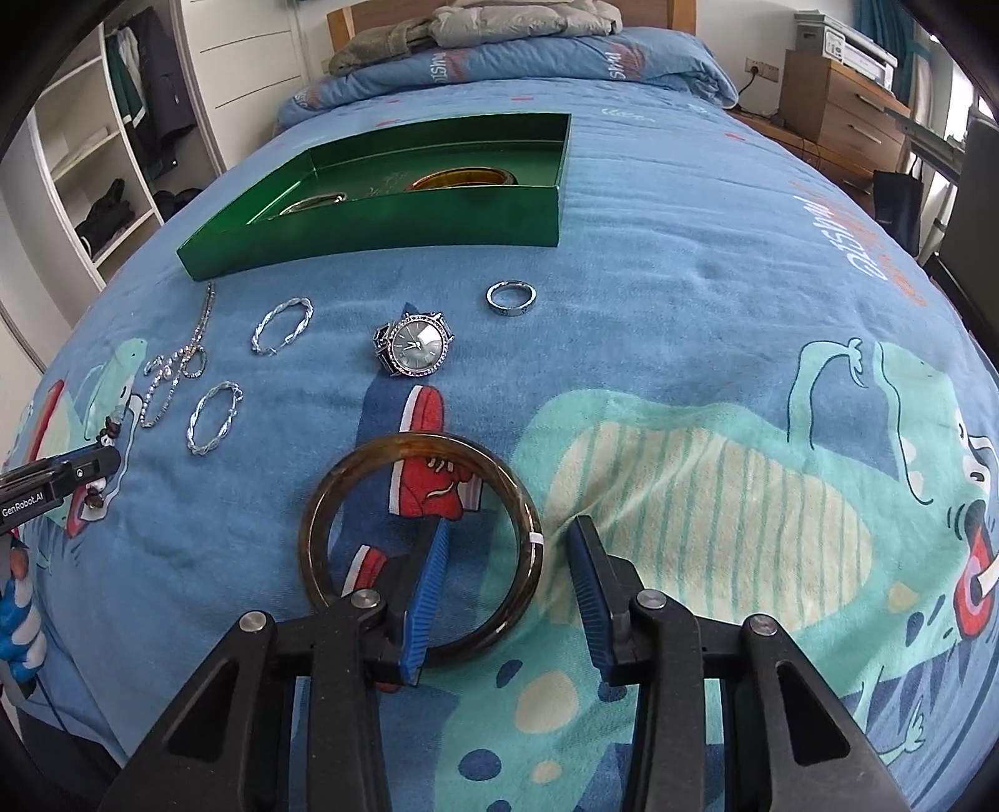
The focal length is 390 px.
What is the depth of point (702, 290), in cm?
16.0
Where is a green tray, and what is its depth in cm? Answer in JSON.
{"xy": [369, 167], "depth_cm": 30.2}
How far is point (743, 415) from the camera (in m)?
0.117
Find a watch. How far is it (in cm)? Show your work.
Pixel: (411, 348)
Endpoints: (379, 360), (451, 332)
Size in the image = √((451 - 379)² + (360 - 332)²) = 77 px
Physical size ≈ 3.0 cm
Depth = focal length · physical size / size in the image = 390 · 3.0 / 77 = 15.2 cm
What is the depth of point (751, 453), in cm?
11.3
